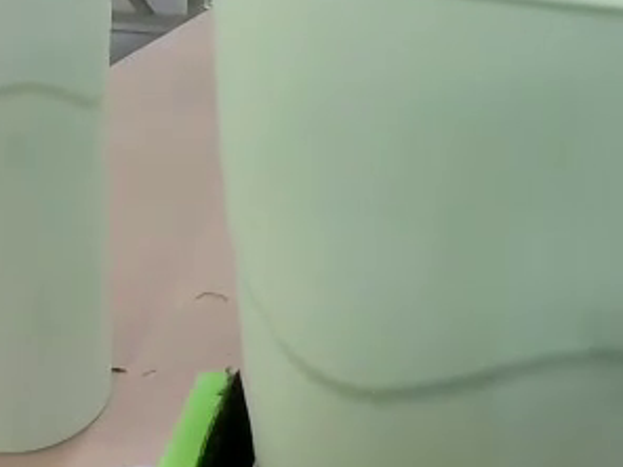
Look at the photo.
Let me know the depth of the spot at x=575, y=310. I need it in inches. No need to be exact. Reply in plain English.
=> Along the camera's viewing axis, the spot at x=575, y=310 is 3 in out.
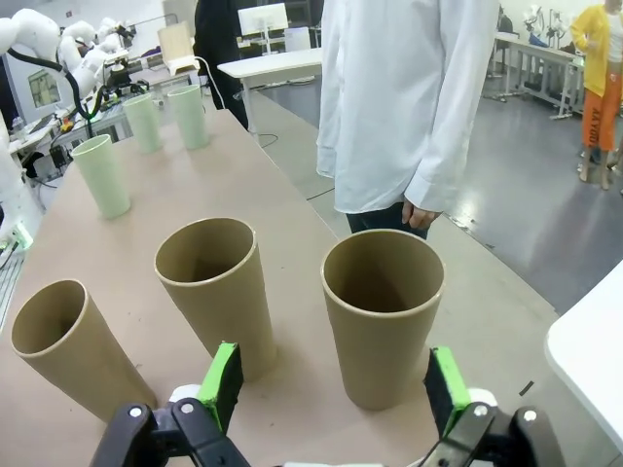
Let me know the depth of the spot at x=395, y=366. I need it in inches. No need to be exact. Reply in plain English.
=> Along the camera's viewing axis, the spot at x=395, y=366 is 10 in out.
